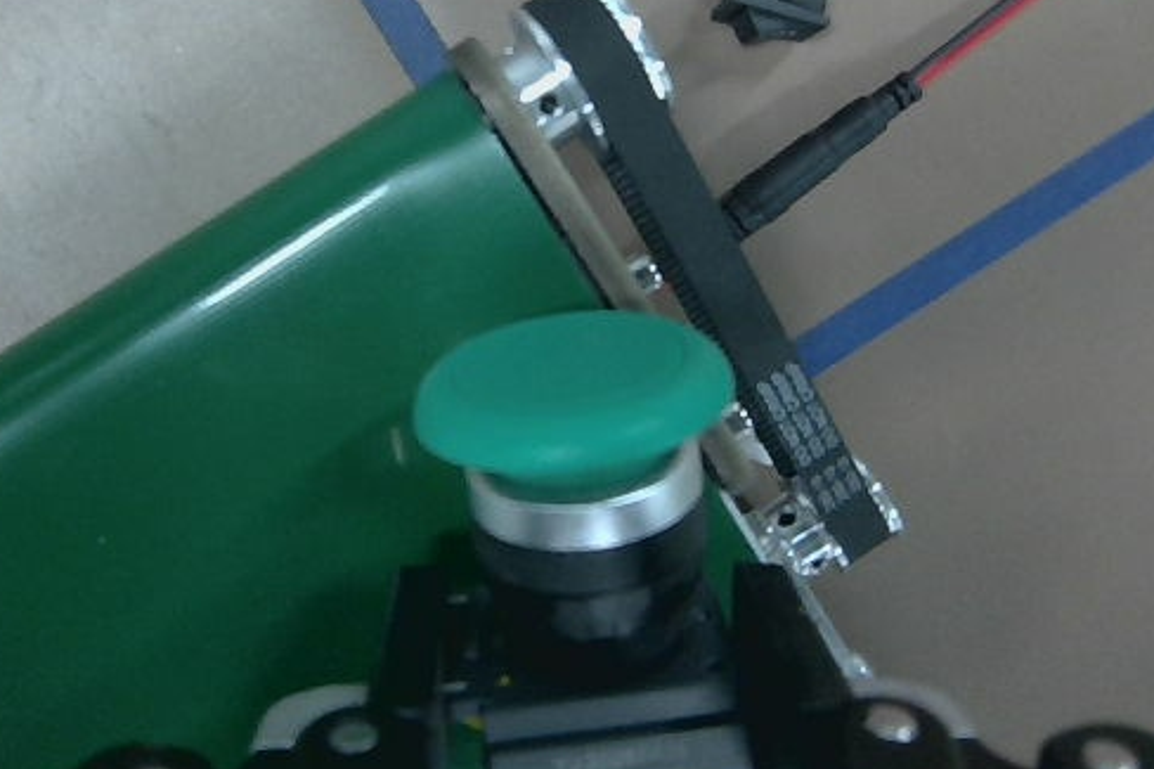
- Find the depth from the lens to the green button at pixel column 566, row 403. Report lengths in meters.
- Maybe 0.13 m.
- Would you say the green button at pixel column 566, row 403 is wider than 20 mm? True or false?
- true
